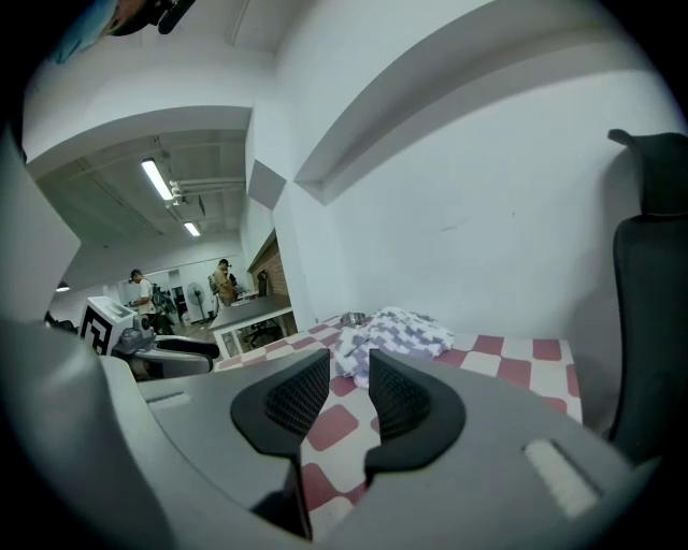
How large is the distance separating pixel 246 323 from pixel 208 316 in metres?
4.997

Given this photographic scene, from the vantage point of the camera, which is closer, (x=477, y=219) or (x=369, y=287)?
(x=477, y=219)

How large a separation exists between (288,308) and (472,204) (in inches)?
55.63

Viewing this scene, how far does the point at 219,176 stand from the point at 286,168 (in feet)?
9.879

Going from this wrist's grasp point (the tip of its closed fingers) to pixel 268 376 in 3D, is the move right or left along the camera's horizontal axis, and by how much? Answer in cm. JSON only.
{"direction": "left", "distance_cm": 2.5}

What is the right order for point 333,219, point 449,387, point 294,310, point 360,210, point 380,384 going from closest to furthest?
point 449,387
point 380,384
point 360,210
point 333,219
point 294,310

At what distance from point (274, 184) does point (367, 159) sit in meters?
0.550

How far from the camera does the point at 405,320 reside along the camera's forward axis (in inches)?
16.42

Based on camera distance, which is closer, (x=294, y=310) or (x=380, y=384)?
(x=380, y=384)

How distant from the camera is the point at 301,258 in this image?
774 mm

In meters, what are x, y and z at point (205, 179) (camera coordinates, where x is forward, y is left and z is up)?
(2.110, 2.460, 1.603)

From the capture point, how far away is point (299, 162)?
2.218ft

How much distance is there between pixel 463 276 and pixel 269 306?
1597 millimetres

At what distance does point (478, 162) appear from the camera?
29.5 centimetres

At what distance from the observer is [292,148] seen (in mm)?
710

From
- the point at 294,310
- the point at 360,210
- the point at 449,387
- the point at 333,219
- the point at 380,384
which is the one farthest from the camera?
the point at 294,310

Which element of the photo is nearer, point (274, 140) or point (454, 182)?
point (454, 182)

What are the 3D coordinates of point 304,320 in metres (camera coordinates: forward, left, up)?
(0.940, 0.245, -0.303)

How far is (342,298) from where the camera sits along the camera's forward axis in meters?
0.863

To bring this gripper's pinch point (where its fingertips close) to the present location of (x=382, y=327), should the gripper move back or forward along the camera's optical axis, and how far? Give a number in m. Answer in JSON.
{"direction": "forward", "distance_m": 0.282}

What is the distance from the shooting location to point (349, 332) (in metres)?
0.331

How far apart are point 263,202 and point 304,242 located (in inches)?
21.80

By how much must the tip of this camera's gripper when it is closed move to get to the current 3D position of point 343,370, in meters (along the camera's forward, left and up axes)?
(0.185, -0.003, -0.144)

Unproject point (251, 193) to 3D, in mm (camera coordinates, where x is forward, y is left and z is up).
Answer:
(973, 655, 534)

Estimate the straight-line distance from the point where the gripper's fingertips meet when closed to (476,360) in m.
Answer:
0.348

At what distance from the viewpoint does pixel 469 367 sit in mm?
249

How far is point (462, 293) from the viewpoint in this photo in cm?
40.2
